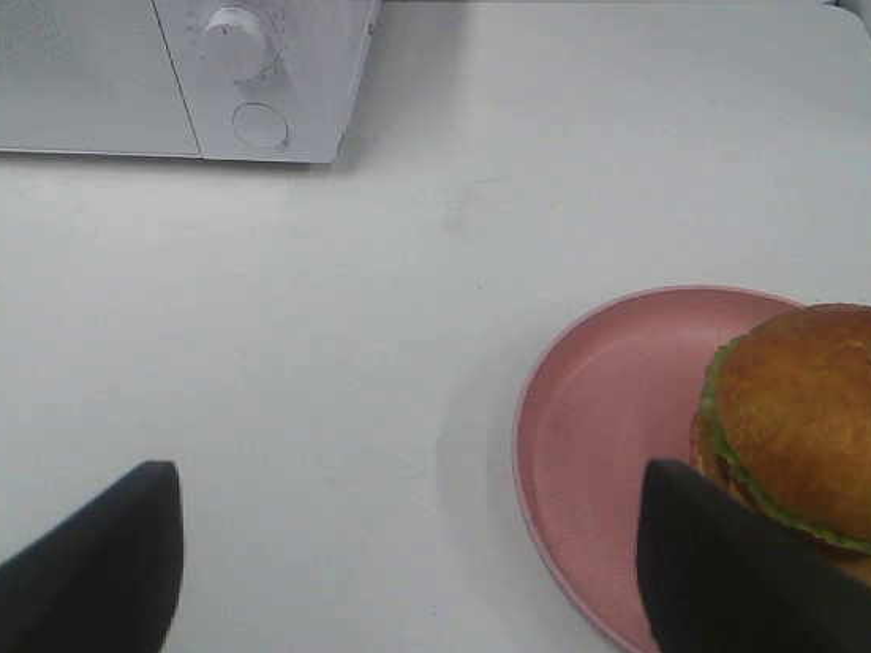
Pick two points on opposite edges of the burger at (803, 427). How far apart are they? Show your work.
True size: about 9.3 cm
Edges: (803, 307), (803, 535)
Apparent size = 535 - 307 = 228 px
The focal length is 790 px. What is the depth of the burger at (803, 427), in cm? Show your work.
Depth = focal length * true size / apparent size = 790 * 9.3 / 228 = 32.2 cm
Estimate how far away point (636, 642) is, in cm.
33.5
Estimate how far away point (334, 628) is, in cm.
35.1
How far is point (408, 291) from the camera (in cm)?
47.6
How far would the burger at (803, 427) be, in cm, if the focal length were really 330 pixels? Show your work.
Depth = focal length * true size / apparent size = 330 * 9.3 / 228 = 13.5 cm
